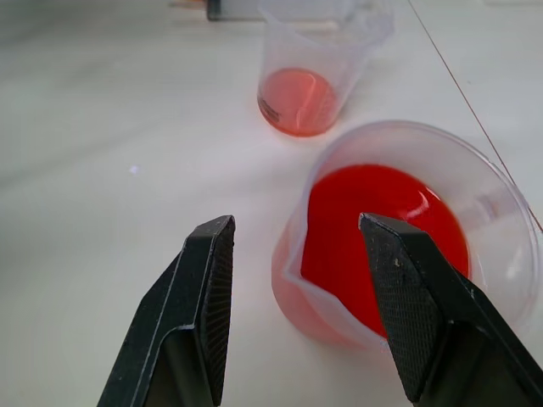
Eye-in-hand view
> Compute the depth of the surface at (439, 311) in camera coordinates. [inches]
2.4 inches
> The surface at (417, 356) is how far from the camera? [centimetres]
6.7 centimetres
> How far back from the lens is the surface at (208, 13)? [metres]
0.289 metres
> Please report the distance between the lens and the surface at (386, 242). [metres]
0.083 metres
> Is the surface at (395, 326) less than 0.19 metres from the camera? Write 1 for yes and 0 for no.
1
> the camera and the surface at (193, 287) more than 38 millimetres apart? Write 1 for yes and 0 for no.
1
